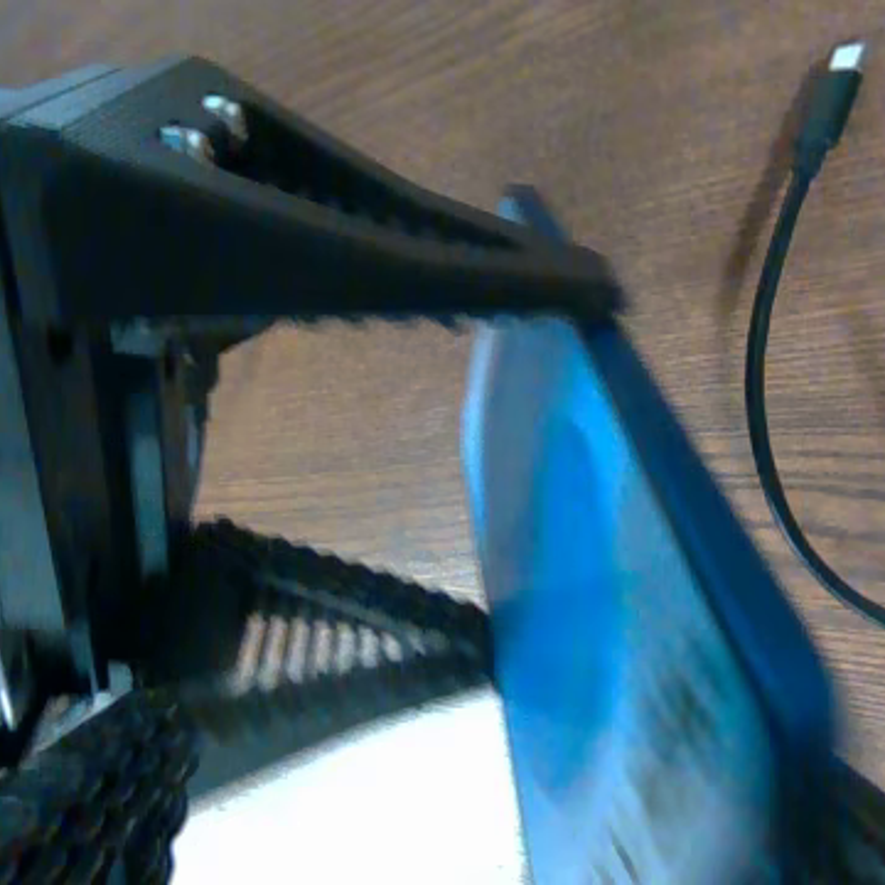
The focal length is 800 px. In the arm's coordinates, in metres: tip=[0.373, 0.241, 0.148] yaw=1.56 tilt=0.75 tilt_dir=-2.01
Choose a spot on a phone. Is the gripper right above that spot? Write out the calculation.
Phone: pixel (664, 689)
Going straight down, the gripper lands at: (561, 666)
Offset right in the picture ≈ 0.025 m
Offset up in the picture ≈ 0.010 m (measured in the arm's xy plane; from this camera angle, the point appears below the landing spot)
Picture right, in the arm's axes = (cos(yaw), sin(yaw)) = (cos(1.56), sin(1.56)) = (0.011, 1.000)
Picture up, in the arm's axes = (-sin(yaw), cos(yaw)) = (-1.000, 0.011)
Move = offset right * picture right + offset up * picture up = 0.025 * (0.011, 1.000) + 0.010 * (-1.000, 0.011) = (-0.010, 0.025) m
Target = tip + move = (0.373, 0.241) + (-0.010, 0.025) = (0.363, 0.266) m
Distance to move = sqrt((-0.010)^2 + 0.025^2) = 0.027 m
Lined up (within 0.02 m)? 0.027 >= 0.02, so no
